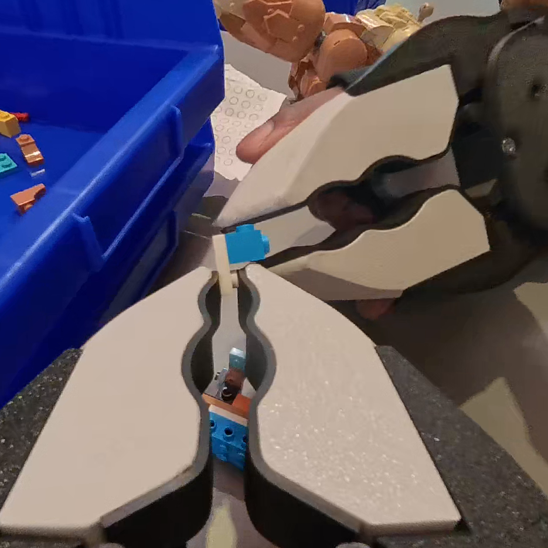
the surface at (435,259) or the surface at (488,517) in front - the surface at (488,517)
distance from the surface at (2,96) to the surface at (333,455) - 29.9 centimetres
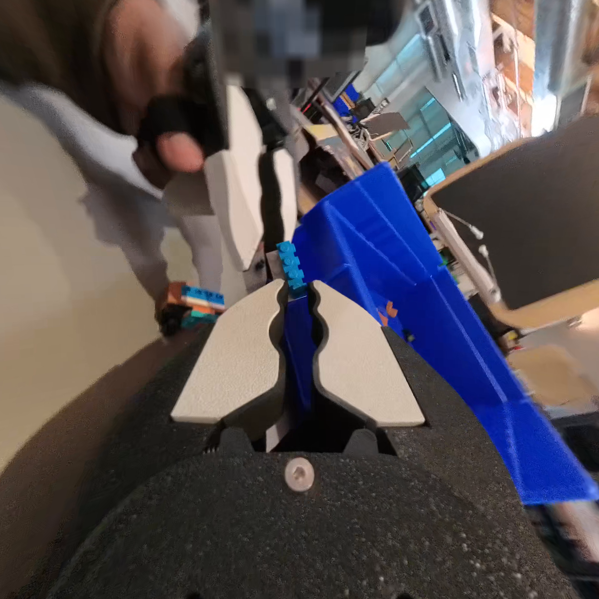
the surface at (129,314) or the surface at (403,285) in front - the surface at (129,314)
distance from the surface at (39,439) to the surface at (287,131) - 21.4 centimetres
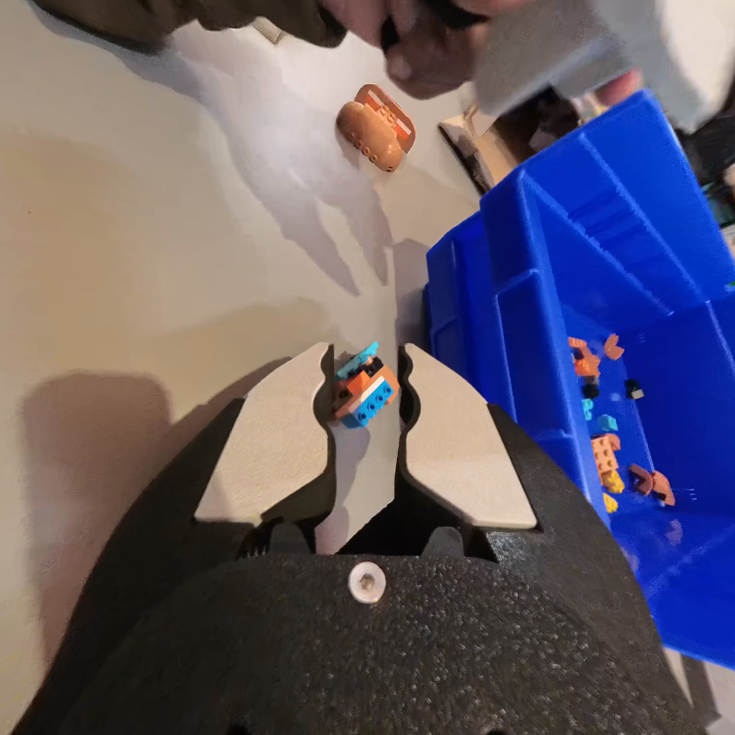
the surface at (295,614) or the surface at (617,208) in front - the surface at (295,614)
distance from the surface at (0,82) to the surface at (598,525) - 28.8 centimetres
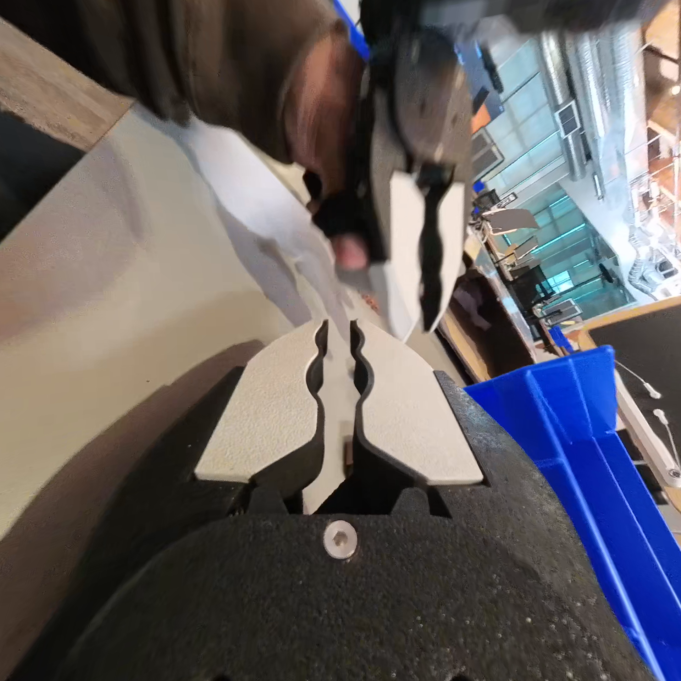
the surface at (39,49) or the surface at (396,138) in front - the surface at (396,138)
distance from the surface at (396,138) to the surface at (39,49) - 179.9 centimetres
